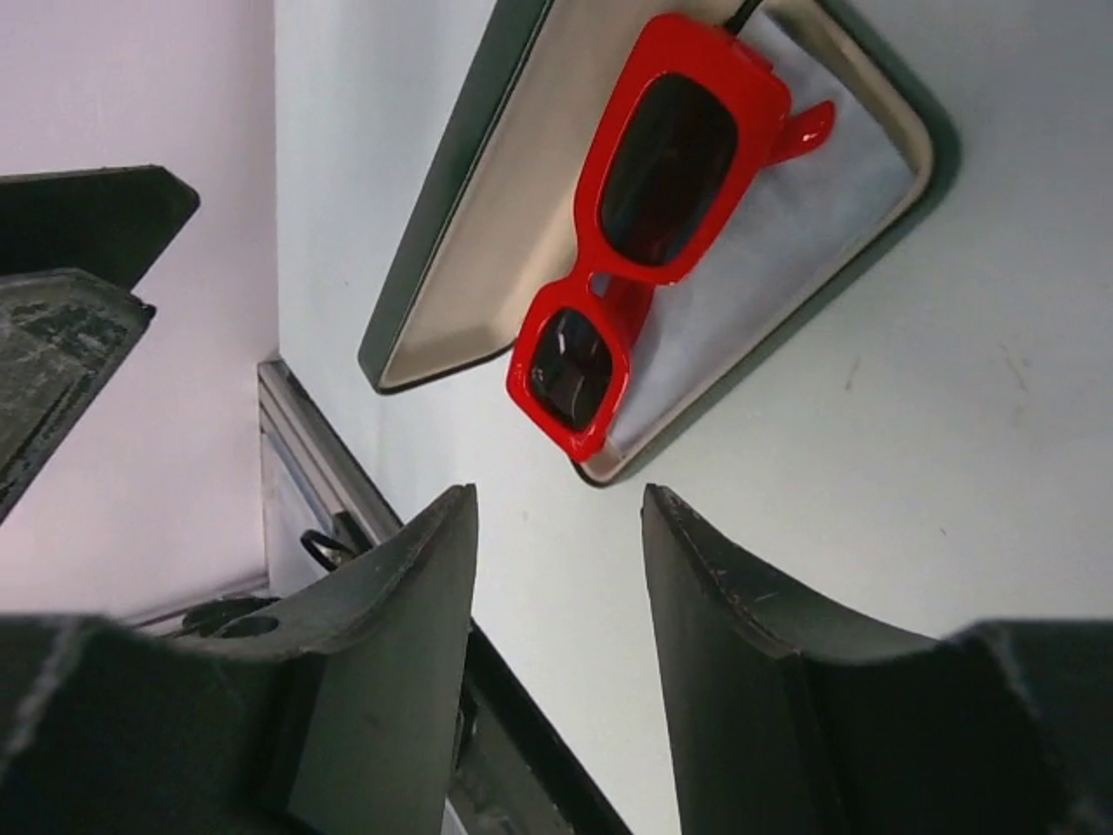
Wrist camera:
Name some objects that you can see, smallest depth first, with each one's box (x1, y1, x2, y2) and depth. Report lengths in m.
1. red sunglasses: [508, 3, 835, 463]; 0.168 m
2. gray cleaning cloth: [610, 14, 915, 452]; 0.184 m

